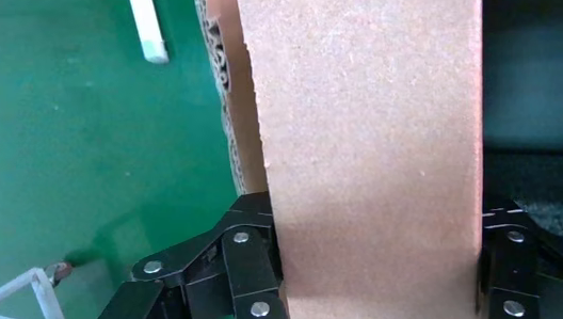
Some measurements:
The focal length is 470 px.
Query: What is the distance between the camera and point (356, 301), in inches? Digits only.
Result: 5.2
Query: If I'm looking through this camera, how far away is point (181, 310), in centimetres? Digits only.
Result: 12.0
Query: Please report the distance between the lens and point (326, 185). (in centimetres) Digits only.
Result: 12.3
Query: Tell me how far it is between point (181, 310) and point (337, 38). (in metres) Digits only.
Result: 0.078
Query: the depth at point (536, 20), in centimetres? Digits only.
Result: 33.5
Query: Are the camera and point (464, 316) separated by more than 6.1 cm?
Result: Yes.
